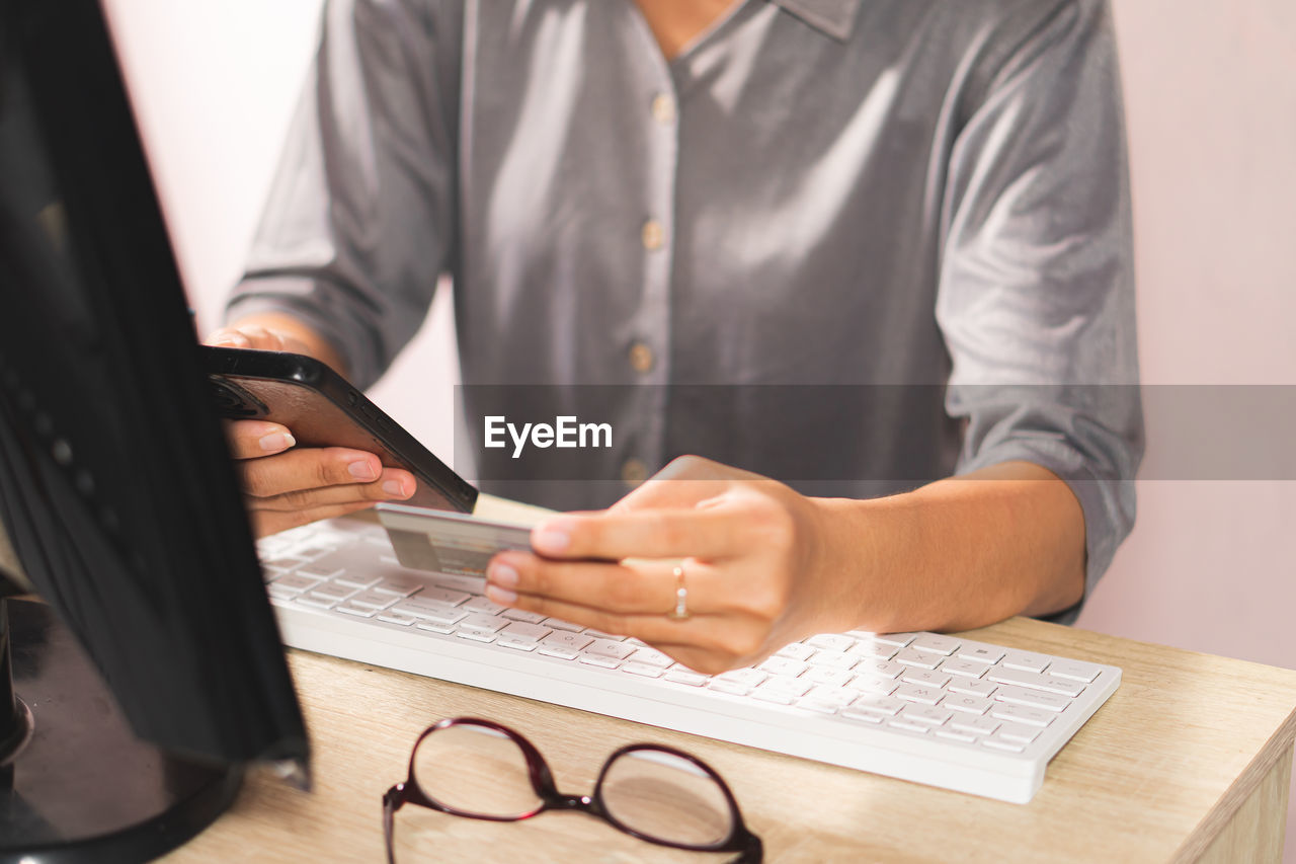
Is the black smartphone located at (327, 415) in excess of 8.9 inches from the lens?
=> Yep
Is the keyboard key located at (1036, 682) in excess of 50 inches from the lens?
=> Nope
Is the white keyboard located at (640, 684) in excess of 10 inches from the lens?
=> Yep
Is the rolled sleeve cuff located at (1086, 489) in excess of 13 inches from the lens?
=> Yep
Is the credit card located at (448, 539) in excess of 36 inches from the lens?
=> Nope
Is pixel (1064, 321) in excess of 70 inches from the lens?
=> Nope
